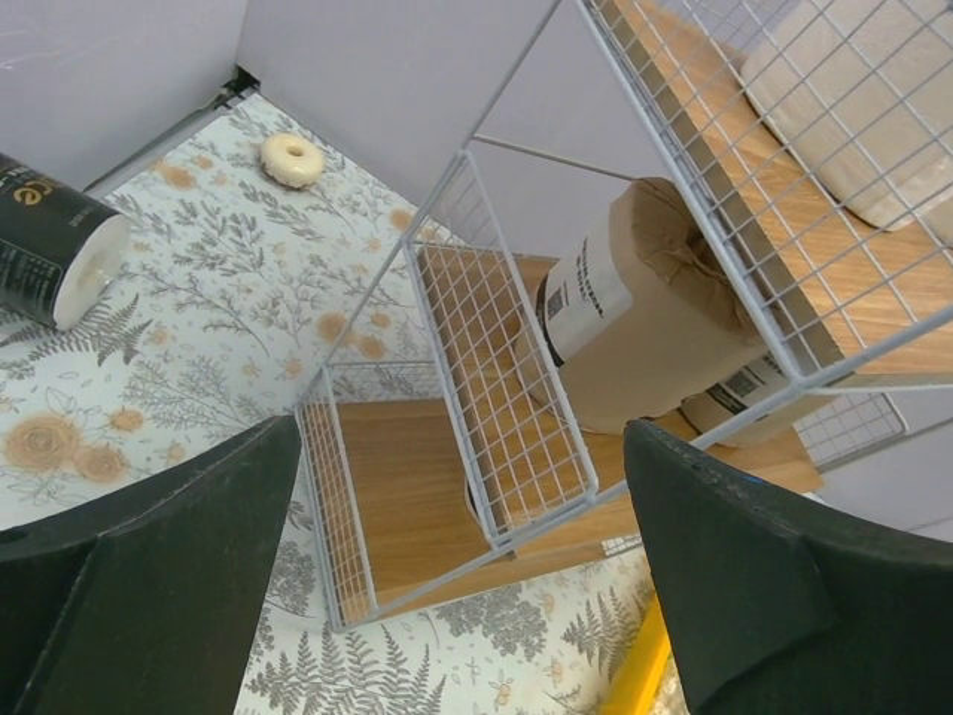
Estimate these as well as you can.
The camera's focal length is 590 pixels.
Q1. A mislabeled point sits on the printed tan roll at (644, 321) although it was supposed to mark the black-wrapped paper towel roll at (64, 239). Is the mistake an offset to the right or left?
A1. right

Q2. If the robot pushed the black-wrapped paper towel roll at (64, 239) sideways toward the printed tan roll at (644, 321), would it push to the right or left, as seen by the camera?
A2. right

